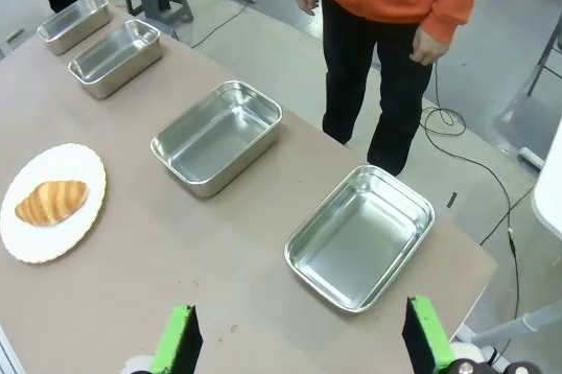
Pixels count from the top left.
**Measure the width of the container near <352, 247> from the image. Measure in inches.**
about 5.4 inches

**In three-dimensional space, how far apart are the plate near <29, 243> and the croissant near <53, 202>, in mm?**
about 86 millimeters

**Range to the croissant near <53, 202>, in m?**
about 0.511 meters

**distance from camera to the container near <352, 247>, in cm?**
about 50.6 centimeters

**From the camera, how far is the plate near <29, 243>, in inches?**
about 20.2 inches

